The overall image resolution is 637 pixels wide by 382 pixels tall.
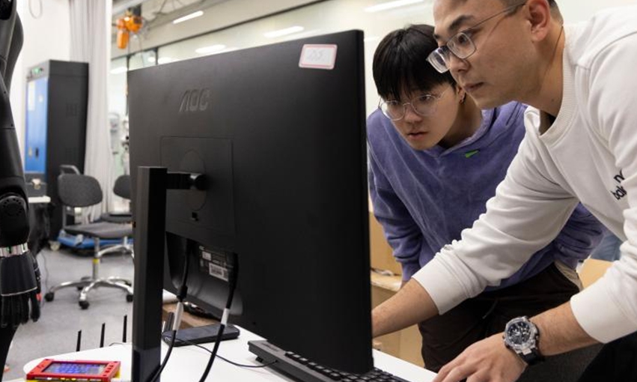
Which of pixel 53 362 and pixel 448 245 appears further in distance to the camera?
pixel 448 245

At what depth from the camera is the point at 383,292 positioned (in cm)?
240

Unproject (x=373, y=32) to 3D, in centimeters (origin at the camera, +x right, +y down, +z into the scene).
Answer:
(55, -162, 631)

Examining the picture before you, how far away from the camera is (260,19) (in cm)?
788

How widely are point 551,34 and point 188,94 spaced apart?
629 millimetres

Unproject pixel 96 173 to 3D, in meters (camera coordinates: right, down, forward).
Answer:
(-2.04, -0.16, 5.57)

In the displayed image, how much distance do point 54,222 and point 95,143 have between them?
88 centimetres

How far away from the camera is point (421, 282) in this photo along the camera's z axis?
1.24 m

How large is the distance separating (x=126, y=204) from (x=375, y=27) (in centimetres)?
330

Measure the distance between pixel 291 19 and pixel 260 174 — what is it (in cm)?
697

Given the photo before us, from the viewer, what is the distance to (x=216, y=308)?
2.83ft

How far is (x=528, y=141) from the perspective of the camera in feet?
3.83

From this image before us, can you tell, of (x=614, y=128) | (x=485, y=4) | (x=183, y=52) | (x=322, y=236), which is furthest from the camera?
(x=183, y=52)

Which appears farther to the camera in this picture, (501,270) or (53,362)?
(501,270)

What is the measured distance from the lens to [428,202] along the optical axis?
60.9 inches

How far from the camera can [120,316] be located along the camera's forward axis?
3.69 meters

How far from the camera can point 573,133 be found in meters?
1.03

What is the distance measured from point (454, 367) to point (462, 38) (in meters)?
0.55

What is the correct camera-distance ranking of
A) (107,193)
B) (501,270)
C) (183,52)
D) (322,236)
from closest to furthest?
1. (322,236)
2. (501,270)
3. (107,193)
4. (183,52)

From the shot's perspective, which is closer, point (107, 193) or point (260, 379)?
point (260, 379)

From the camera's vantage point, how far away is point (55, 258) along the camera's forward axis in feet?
17.8

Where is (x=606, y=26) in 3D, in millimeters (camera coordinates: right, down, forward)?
(431, -247, 946)

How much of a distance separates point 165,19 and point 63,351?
7534 mm
